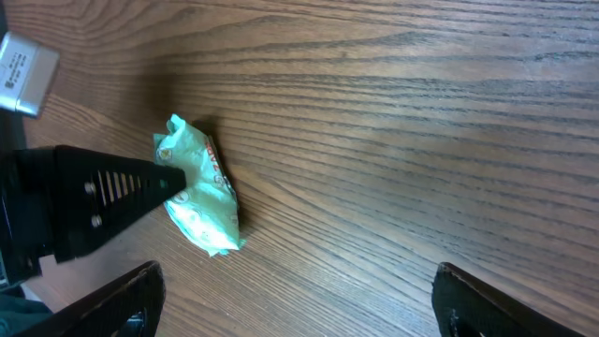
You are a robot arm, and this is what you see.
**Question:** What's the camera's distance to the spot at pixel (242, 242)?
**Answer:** About 0.275 m

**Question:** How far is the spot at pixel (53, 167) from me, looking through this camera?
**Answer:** About 0.165 m

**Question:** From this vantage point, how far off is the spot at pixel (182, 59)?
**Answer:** About 0.267 m

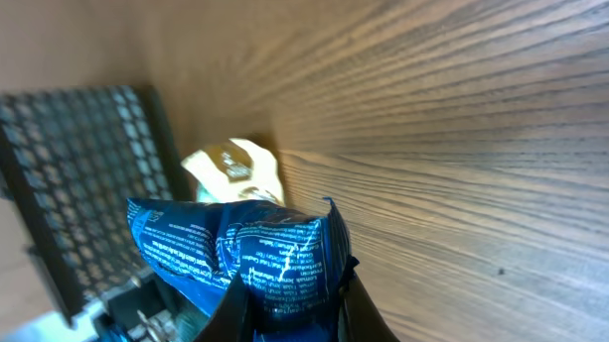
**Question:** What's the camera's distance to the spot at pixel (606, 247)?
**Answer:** About 0.184 m

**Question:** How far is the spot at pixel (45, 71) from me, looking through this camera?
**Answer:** About 0.699 m

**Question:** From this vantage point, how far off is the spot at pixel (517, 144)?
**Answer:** About 0.199 m

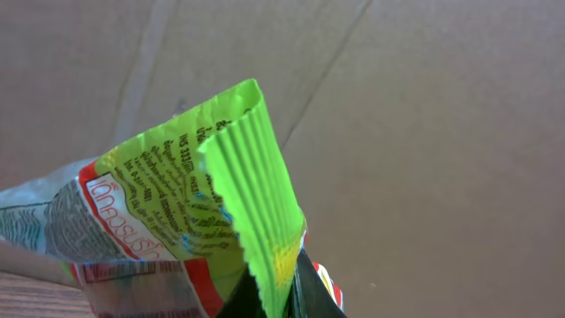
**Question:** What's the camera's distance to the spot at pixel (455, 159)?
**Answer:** About 0.300 m

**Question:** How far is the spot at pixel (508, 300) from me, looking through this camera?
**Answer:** About 0.409 m

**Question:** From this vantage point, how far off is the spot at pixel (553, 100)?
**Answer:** About 0.283 m

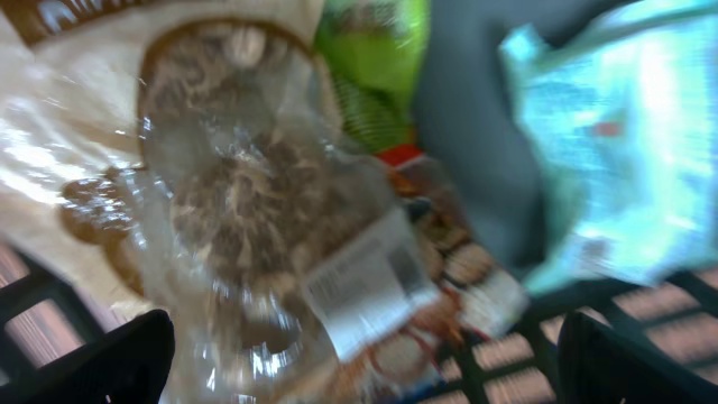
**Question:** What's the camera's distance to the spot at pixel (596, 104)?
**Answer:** About 0.137 m

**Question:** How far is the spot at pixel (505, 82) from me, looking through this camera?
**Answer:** About 0.170 m

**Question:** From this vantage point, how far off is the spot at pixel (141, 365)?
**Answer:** About 0.079 m

